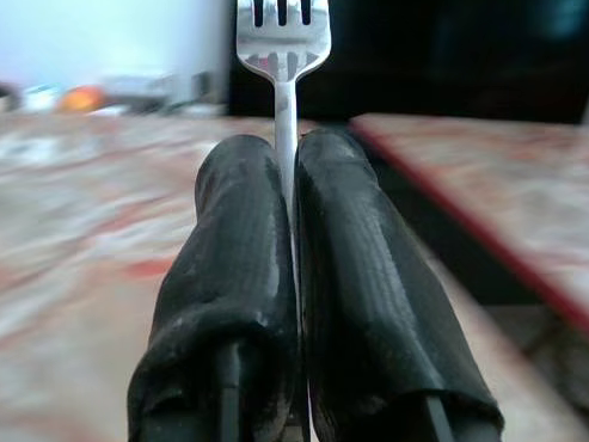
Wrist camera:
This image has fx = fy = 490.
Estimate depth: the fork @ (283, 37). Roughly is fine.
12 cm
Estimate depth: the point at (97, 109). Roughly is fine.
117 cm
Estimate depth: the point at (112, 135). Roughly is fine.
75 cm
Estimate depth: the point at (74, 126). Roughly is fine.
78 cm
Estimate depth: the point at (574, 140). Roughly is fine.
96 cm
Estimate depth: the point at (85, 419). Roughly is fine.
27 cm
